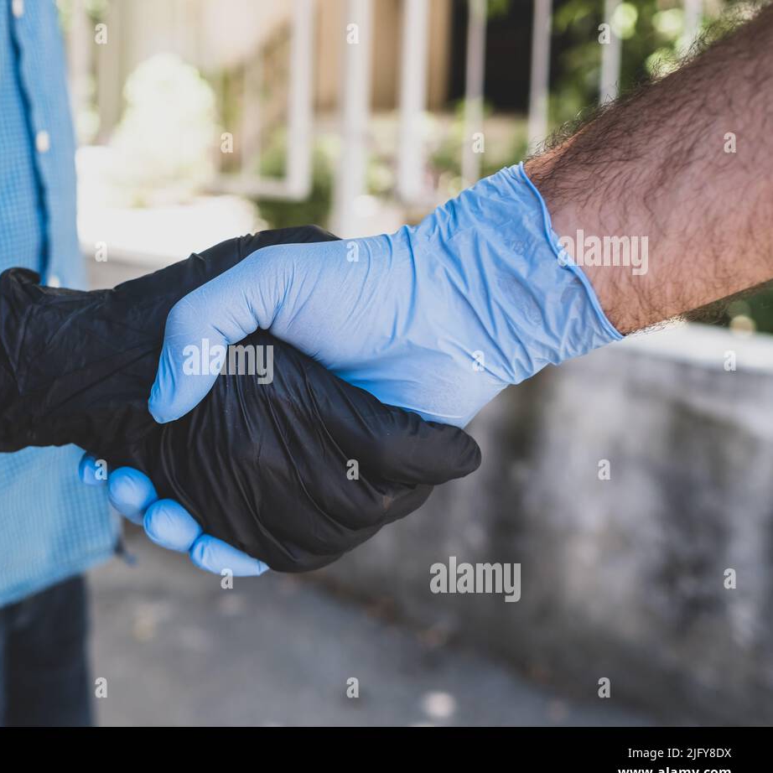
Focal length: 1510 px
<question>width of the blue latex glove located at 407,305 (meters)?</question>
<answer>0.081</answer>
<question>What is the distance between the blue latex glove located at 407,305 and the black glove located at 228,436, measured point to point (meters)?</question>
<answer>0.097</answer>
